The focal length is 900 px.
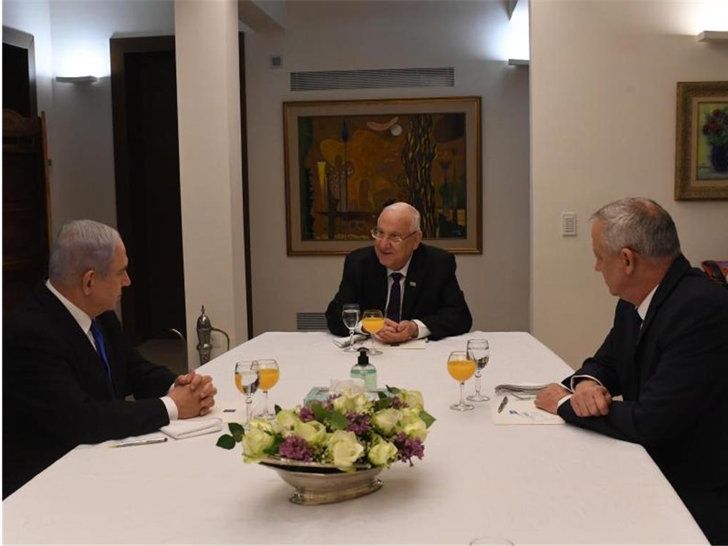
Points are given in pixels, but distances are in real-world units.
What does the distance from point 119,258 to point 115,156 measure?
5.35m

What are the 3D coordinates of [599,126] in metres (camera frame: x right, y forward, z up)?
(1.49, 5.69, 0.93)

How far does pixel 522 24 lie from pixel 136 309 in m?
4.17

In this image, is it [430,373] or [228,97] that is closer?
[430,373]

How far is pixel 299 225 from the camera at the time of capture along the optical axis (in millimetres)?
7631

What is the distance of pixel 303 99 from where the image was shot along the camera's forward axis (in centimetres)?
750

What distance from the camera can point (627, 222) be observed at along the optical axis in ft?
8.62

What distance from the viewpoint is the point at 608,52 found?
5.65m

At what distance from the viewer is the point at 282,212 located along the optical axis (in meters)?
7.65

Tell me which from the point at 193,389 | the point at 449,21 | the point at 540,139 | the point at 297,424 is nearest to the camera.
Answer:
the point at 297,424

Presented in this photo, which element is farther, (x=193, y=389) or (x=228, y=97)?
(x=228, y=97)

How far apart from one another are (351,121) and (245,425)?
539 centimetres

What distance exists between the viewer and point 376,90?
746 cm

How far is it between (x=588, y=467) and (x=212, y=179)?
426 cm

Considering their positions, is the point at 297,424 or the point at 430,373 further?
the point at 430,373

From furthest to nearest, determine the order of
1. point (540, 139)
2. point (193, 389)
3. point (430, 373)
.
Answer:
point (540, 139) > point (430, 373) > point (193, 389)

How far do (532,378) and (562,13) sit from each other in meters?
3.31

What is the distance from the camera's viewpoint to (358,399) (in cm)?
177

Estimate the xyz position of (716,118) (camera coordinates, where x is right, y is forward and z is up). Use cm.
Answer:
(224, 568, 98)

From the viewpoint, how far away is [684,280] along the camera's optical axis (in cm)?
253

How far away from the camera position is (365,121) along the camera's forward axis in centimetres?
748

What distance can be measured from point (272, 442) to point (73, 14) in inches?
273

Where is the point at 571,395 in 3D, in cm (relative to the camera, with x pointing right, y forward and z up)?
(57, 246, -34)
